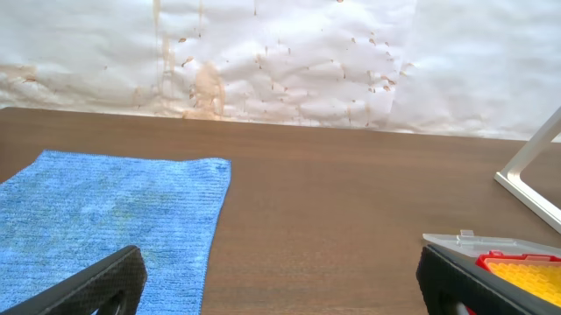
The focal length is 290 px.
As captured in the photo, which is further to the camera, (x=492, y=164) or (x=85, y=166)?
(x=492, y=164)

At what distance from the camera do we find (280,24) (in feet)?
1.775

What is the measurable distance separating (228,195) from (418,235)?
25.4cm

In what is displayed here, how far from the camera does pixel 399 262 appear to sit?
319 mm

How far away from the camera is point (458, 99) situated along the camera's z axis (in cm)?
61.4

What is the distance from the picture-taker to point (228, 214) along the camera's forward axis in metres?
0.364

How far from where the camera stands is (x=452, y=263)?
0.252 feet

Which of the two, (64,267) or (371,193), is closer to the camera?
(64,267)

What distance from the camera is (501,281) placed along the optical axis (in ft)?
0.222

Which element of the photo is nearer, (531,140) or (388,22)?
(531,140)

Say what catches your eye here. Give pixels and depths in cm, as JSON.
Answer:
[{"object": "cloth", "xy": [106, 220], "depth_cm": 33.4}, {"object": "stand", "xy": [516, 176], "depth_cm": 46.8}, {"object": "tip box", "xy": [526, 266], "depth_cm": 25.2}]

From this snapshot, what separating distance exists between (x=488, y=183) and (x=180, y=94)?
60.3cm

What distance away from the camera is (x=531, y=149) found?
437 mm

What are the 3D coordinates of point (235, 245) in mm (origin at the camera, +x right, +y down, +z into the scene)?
(-45, 98, 321)

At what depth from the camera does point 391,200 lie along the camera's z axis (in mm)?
417

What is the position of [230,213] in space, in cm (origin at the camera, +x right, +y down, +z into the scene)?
(-5.8, 7.1, 36.6)

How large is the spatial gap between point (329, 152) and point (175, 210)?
0.966 ft

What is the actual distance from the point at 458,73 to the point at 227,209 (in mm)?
551
